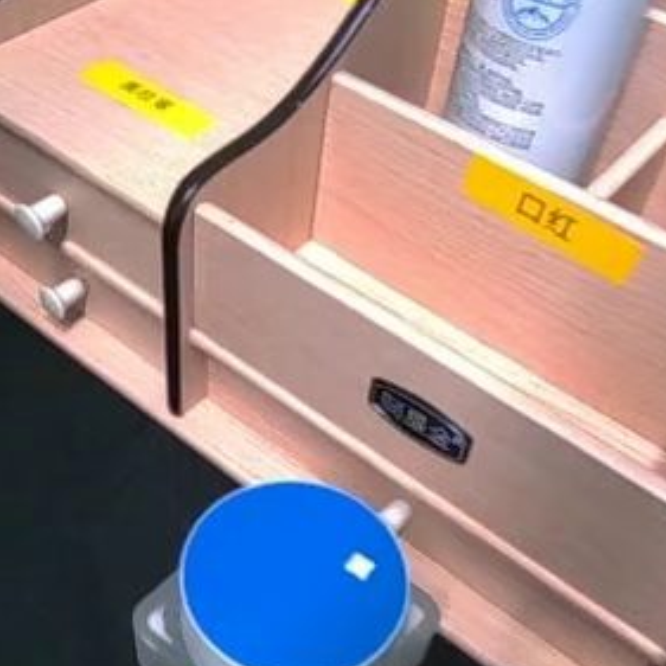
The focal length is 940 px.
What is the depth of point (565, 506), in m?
0.214
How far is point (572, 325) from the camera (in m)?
0.254
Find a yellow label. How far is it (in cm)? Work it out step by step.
Pixel: (551, 219)
Endpoints: (465, 169), (633, 267)
Size in pixels = √((633 - 465)² + (267 - 169)²) = 194 px
Actual size ≈ 5.0 cm
Distance from the camera = focal length · actual size / size in pixels = 940 · 5.0 / 194 = 24.2 cm
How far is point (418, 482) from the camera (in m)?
0.250
